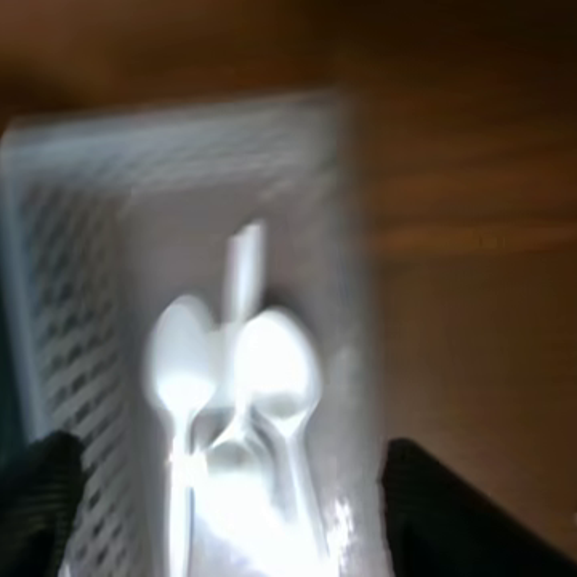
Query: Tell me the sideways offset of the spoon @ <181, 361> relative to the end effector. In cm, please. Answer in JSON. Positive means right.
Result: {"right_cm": -2.6}
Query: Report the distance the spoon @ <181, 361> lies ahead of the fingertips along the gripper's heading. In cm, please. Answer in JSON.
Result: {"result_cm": 16.1}
